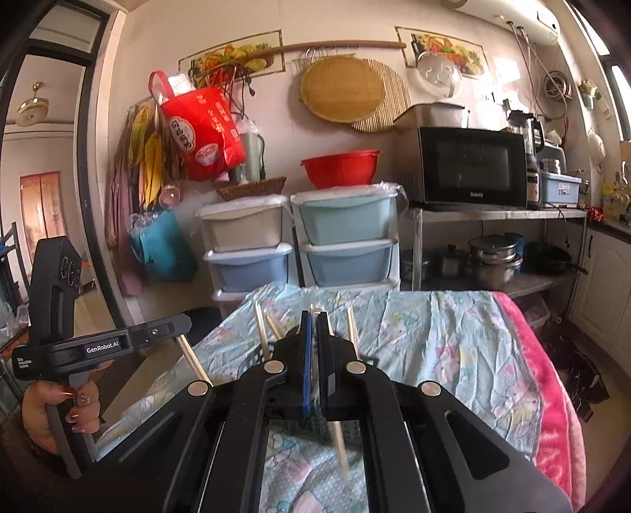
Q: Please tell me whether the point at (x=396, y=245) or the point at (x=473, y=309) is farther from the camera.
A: The point at (x=396, y=245).
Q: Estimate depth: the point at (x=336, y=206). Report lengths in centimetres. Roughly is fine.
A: 72 centimetres.
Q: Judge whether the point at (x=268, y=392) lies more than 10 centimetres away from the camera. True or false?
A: False.
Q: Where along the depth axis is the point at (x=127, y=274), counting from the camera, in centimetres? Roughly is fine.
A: 106 centimetres.
